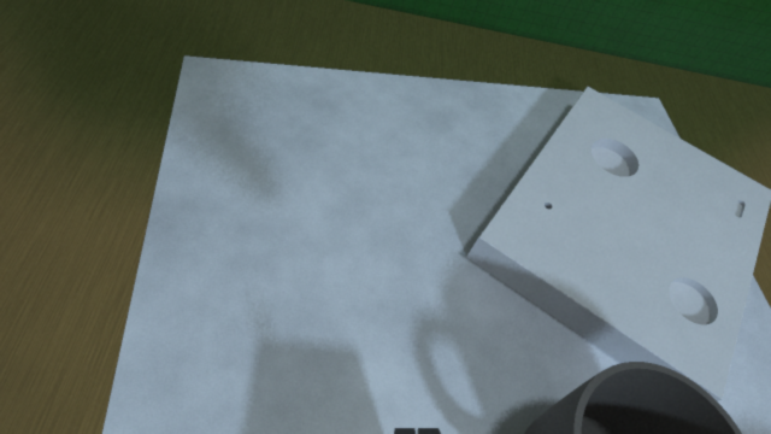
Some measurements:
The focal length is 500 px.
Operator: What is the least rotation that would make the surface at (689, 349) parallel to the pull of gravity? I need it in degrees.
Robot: Approximately 90 degrees
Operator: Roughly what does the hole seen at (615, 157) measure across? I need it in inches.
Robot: Approximately 1.6 inches
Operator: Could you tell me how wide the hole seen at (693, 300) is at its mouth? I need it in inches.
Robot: Approximately 1.3 inches
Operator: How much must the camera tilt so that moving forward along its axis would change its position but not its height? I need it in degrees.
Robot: Approximately 55 degrees
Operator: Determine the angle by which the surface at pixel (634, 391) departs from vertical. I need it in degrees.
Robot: Approximately 3 degrees
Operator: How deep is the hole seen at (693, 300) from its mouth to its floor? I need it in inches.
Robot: Approximately 0.3 inches
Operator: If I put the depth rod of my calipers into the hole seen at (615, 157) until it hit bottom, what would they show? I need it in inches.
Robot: Approximately 0.4 inches
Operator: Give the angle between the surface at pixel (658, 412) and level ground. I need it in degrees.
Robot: Approximately 87 degrees
